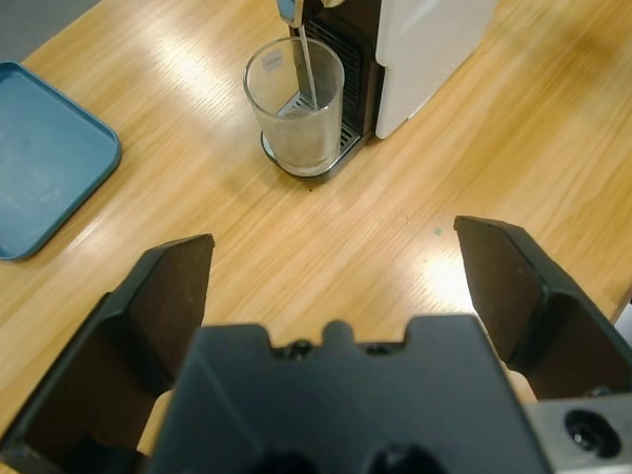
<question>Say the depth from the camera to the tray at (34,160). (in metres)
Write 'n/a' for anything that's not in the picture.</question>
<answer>0.354</answer>
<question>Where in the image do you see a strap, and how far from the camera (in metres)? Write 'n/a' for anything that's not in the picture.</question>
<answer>n/a</answer>
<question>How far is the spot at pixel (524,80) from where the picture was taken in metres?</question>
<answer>0.352</answer>
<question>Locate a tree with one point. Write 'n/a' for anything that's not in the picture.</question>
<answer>n/a</answer>
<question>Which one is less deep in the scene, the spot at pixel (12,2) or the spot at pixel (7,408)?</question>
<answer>spot at pixel (7,408)</answer>
